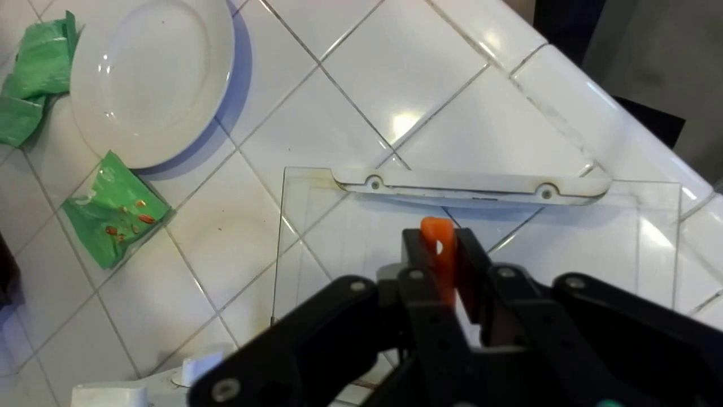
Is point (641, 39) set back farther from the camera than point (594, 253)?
yes
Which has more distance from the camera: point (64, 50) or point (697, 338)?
point (64, 50)
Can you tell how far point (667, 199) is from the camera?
28.5 cm
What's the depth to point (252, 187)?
38.8 cm
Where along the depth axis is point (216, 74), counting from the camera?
39.2 cm
